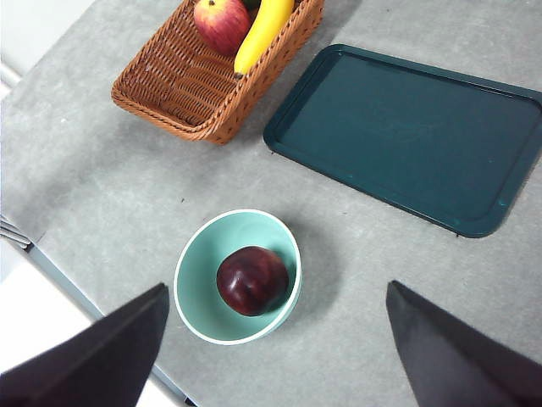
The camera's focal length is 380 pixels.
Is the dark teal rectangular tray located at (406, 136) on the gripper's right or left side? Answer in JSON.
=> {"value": "right"}
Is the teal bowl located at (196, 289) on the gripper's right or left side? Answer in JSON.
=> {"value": "left"}
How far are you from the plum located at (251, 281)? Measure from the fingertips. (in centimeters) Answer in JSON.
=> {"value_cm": 19.6}
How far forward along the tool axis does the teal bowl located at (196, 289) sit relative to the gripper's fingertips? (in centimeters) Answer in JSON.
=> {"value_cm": 19.7}
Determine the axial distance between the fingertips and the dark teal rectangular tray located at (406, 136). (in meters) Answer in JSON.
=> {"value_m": 0.289}
